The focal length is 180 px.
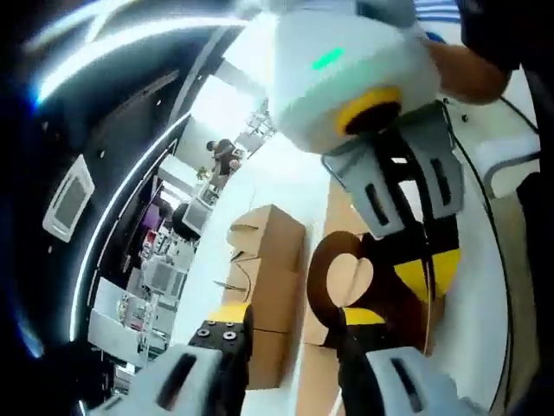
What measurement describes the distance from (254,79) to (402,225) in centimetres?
465.4

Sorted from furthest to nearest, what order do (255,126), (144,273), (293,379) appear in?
1. (255,126)
2. (144,273)
3. (293,379)

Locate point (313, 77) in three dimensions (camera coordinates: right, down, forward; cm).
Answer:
(0.5, -3.3, 3.2)

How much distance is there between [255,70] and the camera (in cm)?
301.9

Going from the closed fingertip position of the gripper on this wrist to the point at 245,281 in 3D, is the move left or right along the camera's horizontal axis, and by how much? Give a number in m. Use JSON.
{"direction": "left", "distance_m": 0.059}

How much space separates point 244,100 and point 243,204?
4.244 m

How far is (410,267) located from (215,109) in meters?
5.137

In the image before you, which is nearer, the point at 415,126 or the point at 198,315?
the point at 415,126

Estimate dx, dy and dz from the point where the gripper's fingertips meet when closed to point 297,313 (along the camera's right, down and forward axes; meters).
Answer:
(0.012, 0.080, 0.120)

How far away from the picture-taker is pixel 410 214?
8.4cm

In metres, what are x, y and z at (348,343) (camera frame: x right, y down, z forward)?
(0.027, 0.056, 0.069)

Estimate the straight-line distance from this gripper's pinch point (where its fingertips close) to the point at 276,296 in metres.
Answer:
0.130

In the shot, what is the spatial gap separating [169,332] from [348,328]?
3.419 meters

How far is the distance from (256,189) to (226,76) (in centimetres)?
437.5

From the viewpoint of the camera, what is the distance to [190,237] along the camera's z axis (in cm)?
213.3

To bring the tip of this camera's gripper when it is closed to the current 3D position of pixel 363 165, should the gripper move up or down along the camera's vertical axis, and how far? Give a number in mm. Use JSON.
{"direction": "up", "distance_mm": 80}

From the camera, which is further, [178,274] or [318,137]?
[178,274]

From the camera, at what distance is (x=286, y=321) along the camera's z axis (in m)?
0.237

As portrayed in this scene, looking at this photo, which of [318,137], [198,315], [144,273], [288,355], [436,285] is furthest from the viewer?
[144,273]

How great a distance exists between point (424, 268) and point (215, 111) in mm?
5174

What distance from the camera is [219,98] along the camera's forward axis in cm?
354.6

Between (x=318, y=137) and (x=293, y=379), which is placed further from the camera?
(x=293, y=379)

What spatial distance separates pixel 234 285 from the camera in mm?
242

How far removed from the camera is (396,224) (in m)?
0.085

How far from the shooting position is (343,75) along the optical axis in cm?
3.0

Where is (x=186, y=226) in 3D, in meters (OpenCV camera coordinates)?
(-1.278, 0.036, 1.993)

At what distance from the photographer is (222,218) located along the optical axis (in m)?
0.859
